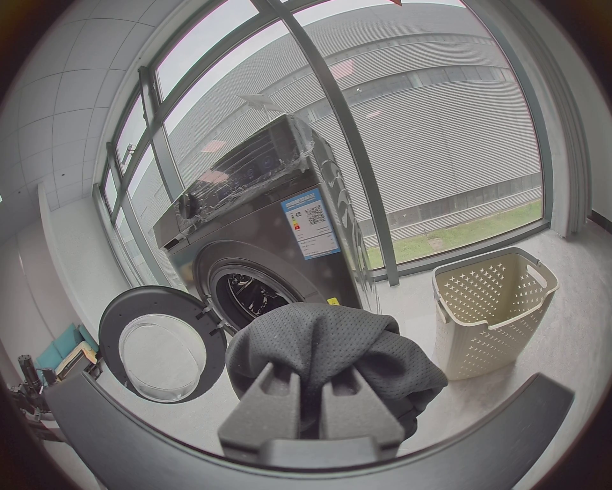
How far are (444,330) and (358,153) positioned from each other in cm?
80.4

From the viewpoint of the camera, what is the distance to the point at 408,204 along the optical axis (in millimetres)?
873

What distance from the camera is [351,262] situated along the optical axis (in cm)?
28.3

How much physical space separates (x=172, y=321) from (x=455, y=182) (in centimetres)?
145.6

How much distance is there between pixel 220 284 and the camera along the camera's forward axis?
0.47 meters

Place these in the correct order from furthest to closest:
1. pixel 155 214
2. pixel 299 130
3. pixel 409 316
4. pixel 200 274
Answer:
pixel 155 214
pixel 409 316
pixel 200 274
pixel 299 130

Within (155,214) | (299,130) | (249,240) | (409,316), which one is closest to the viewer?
(299,130)

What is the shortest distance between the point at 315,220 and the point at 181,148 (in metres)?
1.66

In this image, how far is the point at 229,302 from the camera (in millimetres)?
519

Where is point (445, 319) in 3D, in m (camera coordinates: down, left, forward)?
(0.197, -0.363, 0.333)

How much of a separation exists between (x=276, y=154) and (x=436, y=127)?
3.281 ft

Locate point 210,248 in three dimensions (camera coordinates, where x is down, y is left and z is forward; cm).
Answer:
(1.0, 23.8, 37.5)

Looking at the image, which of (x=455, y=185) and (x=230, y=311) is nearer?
(x=230, y=311)

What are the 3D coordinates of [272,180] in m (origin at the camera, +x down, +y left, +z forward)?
(-0.098, 0.053, 0.241)

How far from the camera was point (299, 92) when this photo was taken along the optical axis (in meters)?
0.74

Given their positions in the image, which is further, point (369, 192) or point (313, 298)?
point (369, 192)

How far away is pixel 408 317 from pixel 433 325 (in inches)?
5.34

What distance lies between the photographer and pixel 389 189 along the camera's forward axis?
868 mm

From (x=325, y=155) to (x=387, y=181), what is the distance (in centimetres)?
69.5

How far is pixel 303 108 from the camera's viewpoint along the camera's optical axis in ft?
2.55

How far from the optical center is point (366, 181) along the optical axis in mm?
776

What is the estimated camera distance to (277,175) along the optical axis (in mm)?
237

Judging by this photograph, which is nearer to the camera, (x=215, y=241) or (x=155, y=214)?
(x=215, y=241)
